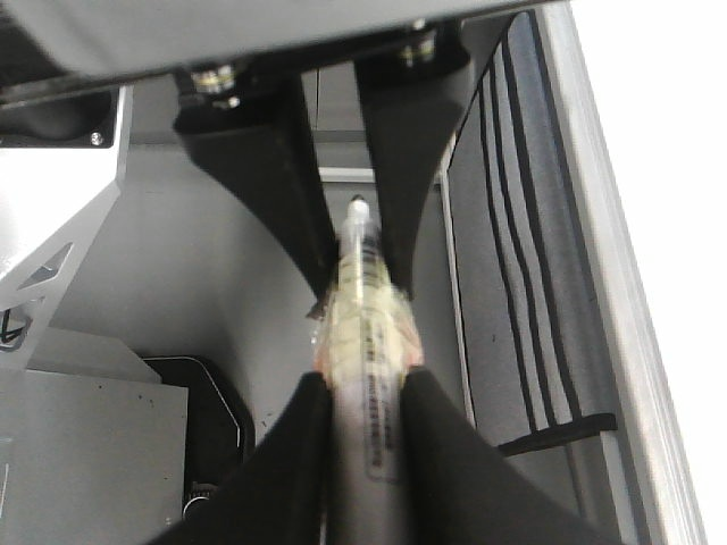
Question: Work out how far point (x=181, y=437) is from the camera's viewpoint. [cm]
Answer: 83.8 centimeters

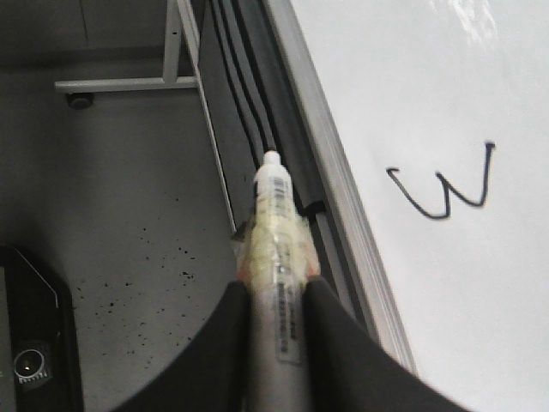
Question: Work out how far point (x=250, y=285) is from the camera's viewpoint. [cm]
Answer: 11.1 centimeters

